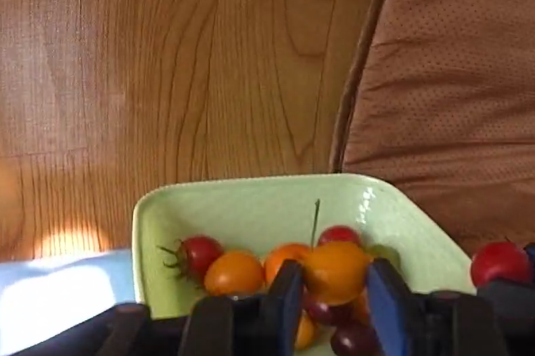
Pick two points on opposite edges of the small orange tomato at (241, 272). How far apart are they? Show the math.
Physical size ≈ 3.2 cm
Edge pixels: (206, 272), (262, 272)
Apparent size = 262 - 206 = 56 px
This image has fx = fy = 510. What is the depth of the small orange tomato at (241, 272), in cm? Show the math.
Distance from the camera = focal length · physical size / apparent size = 510 · 3.2 / 56 = 29.1 cm
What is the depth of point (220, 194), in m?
0.31
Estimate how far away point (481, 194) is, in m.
0.44
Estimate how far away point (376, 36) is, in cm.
37.0
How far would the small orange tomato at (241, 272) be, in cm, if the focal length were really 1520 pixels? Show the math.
Distance from the camera = focal length · physical size / apparent size = 1520 · 3.2 / 56 = 86.9 cm
